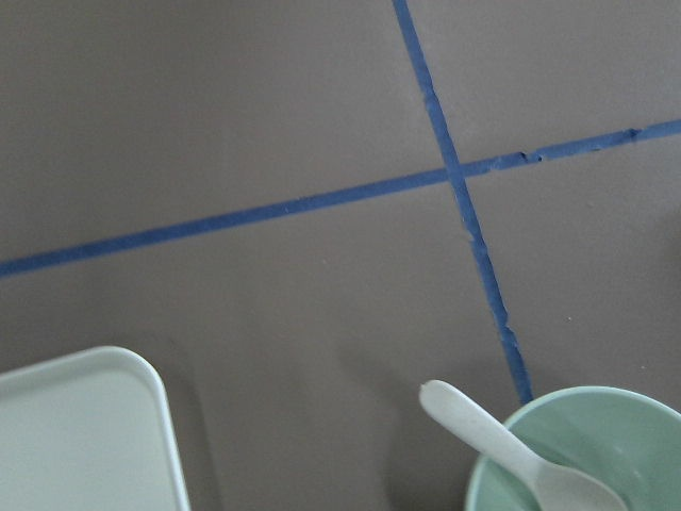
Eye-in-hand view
Guess how far the spot at column 558, row 332 is from the lens.
[a] 0.300 m
[b] 0.438 m
[c] 0.140 m
[d] 0.205 m
=> [a]
What's the z-distance of the spot at column 136, row 494 from the camera?
[a] 0.131 m
[b] 0.274 m
=> [b]
Given the spot at column 514, row 105 and the spot at column 132, row 429, return the one closer to the camera.
[a] the spot at column 132, row 429
[b] the spot at column 514, row 105
=> [a]
Any idea how far the spot at column 558, row 332 is from the spot at column 333, row 58?
[a] 0.237 m
[b] 0.420 m
=> [a]
Tell me the distance from the camera to the spot at column 249, row 295.
[a] 0.644 m
[b] 2.854 m
[c] 0.306 m
[d] 1.356 m
=> [c]
Checking: how far is the spot at column 183, row 409 from my camera right now?
[a] 0.444 m
[b] 0.288 m
=> [b]
Along the viewing direction, how far away is the spot at column 333, row 58?
[a] 0.178 m
[b] 0.350 m
=> [b]
